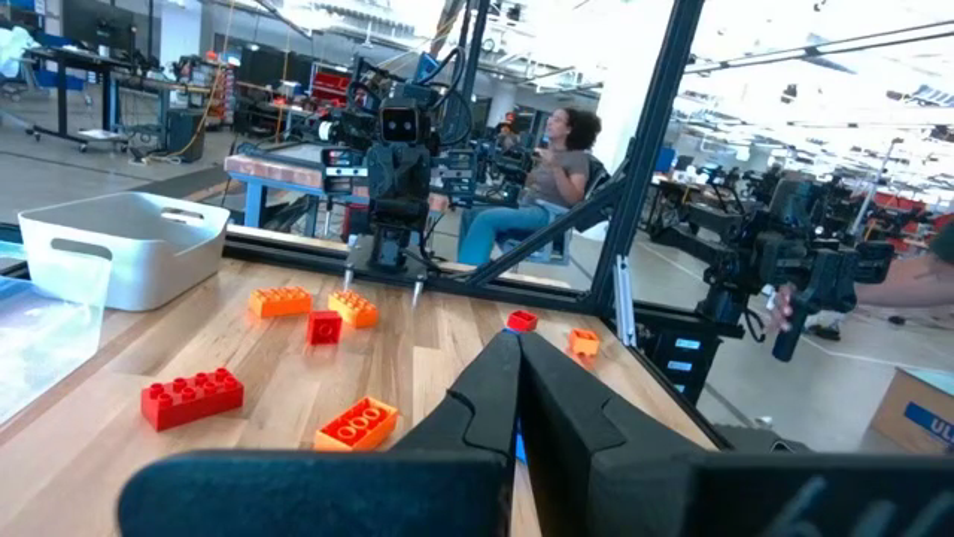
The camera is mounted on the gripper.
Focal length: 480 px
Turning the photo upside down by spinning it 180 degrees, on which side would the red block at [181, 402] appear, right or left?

Right

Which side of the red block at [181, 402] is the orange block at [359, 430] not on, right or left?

Left

